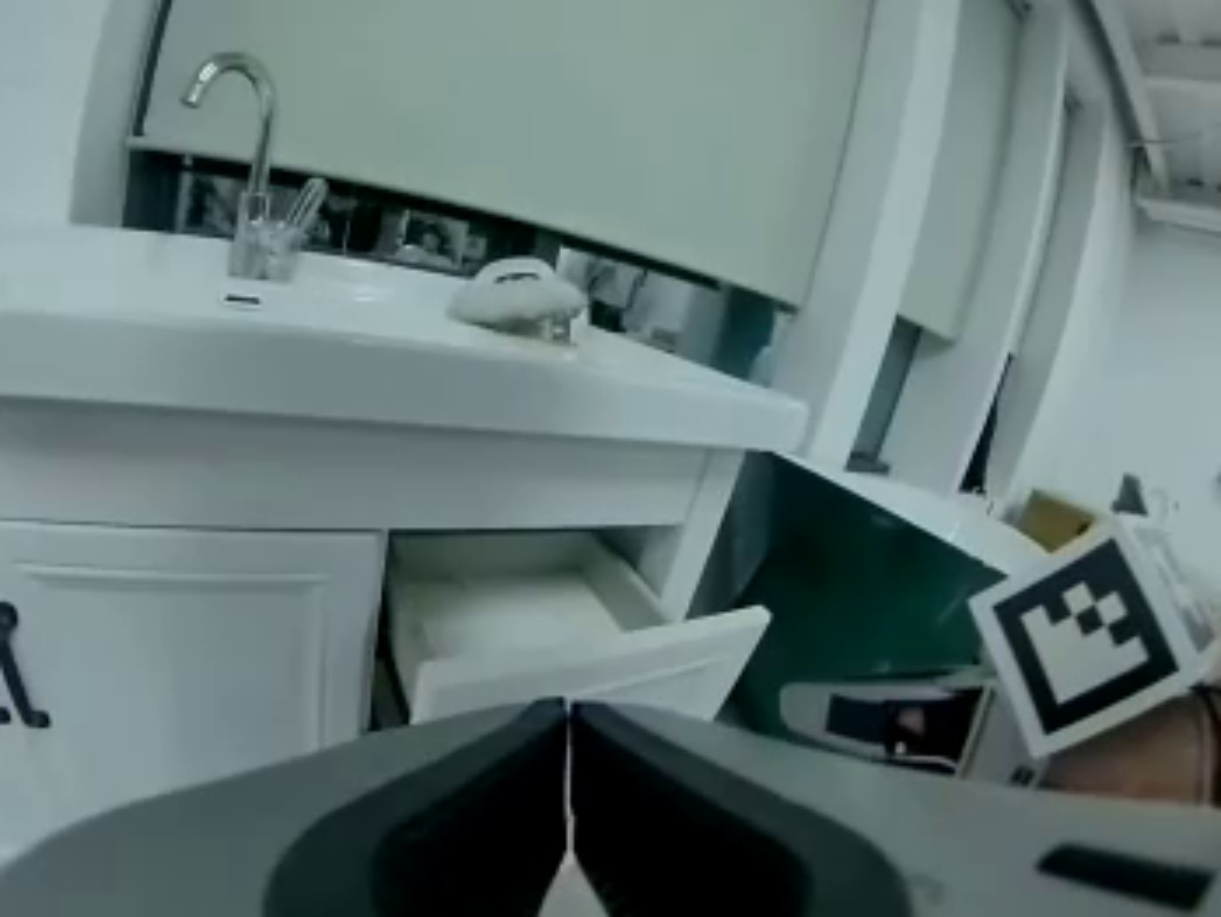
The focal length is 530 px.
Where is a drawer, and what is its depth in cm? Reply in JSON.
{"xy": [488, 614], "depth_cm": 50.3}
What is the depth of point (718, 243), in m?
1.220
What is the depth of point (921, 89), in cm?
113.1
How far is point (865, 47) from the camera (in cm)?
119.2
